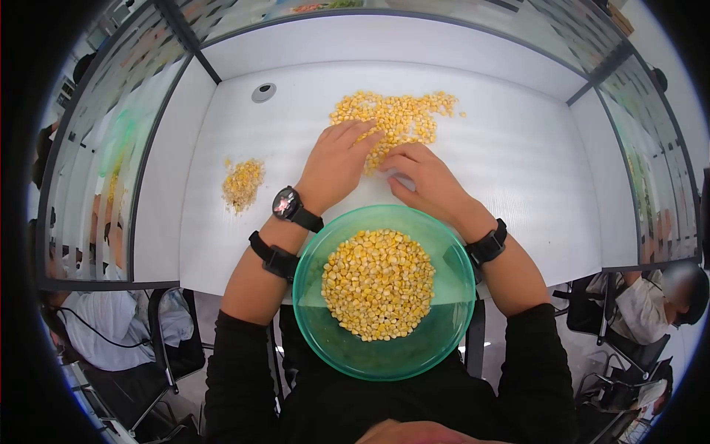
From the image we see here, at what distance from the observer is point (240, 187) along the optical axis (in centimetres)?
35.2

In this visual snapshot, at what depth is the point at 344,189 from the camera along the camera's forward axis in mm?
316

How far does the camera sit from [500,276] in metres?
0.289

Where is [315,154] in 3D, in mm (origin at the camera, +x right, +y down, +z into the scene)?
(-83, -93, 309)

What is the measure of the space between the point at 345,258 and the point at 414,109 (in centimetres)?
29.8

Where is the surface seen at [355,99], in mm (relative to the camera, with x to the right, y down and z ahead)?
(-33, -228, 389)

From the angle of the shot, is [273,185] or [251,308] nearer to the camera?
[251,308]

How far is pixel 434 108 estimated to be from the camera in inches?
15.53

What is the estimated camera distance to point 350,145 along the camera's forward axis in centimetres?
30.4

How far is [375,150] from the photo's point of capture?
0.373 m

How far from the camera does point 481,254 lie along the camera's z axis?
12.28 inches

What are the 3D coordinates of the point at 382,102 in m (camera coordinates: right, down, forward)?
(0.017, -0.222, 0.391)

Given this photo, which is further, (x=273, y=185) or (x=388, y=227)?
(x=273, y=185)

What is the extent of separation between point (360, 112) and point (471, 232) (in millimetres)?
283

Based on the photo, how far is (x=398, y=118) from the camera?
15.09 inches

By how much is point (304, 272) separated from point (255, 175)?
20.9 cm

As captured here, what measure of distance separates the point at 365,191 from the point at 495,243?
218 millimetres

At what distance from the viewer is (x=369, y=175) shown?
368mm

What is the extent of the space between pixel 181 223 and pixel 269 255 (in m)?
0.267

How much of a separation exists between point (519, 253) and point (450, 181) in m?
0.159
